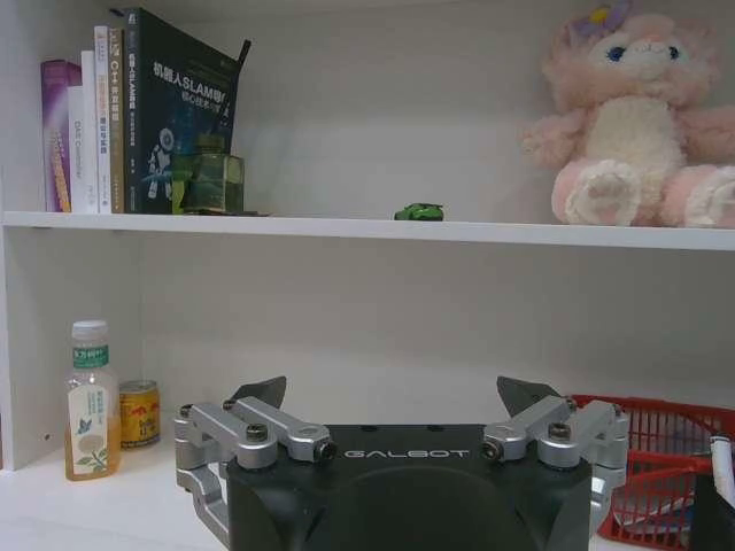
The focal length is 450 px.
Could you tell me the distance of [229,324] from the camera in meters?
0.771

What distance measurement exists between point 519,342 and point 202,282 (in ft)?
1.729

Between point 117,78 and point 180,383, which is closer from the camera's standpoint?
point 117,78

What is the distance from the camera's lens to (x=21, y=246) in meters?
0.591

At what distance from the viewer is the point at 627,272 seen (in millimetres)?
622

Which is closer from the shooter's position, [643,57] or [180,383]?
[643,57]

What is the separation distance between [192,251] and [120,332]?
0.183 meters

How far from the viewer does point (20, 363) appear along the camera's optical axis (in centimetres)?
59.8

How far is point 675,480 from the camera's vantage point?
0.462 m

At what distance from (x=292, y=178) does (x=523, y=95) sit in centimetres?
36.4

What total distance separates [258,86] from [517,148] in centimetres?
41.5

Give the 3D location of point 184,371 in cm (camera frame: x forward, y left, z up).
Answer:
(79.8, 32.7, -16.1)

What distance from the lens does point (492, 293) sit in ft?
2.185

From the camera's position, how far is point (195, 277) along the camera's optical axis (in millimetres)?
778

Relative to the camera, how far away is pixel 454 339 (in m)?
0.684

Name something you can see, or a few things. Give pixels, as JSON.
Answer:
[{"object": "car", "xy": [419, 212]}]

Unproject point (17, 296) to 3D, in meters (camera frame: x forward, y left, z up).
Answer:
(0.590, 0.462, -0.022)

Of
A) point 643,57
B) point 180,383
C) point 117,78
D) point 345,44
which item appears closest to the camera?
point 643,57
